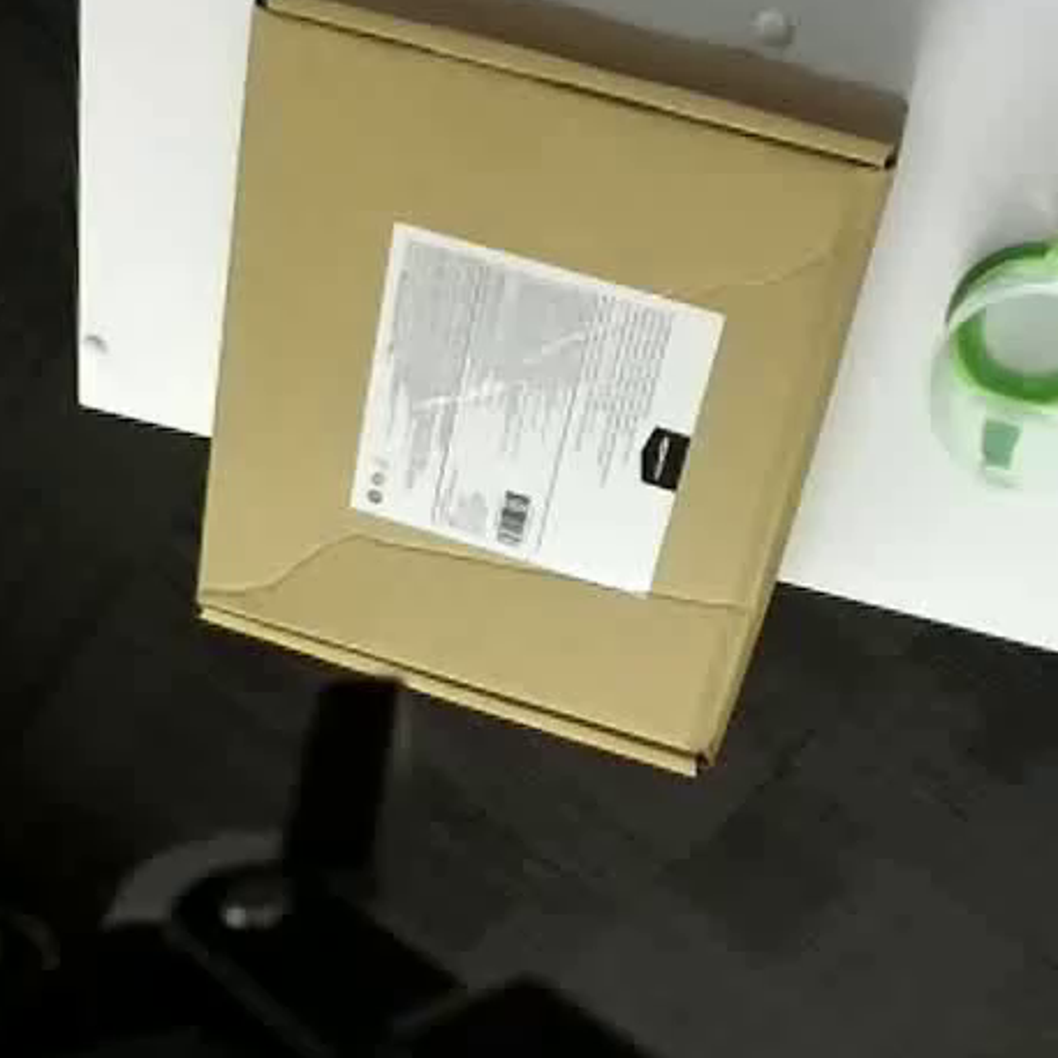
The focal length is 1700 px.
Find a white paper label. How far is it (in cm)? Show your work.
Position in the image: (535, 380)
Opposite edges: (373, 368), (685, 455)
Size in the image = √((685 − 373)² + (455 − 368)²) = 324 px
True size ≈ 13.8 cm
Depth = focal length × true size ÷ size in the image = 1700 × 13.8 ÷ 324 = 72.4 cm
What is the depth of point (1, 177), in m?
1.532
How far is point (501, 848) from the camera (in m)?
1.797
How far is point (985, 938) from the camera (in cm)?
170.5
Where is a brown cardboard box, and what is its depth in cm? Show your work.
Position in the image: (568, 188)
Opposite edges: (233, 271), (811, 439)
Size in the image = √((811 − 233)² + (439 − 271)²) = 602 px
True size ≈ 25.2 cm
Depth = focal length × true size ÷ size in the image = 1700 × 25.2 ÷ 602 = 71.2 cm
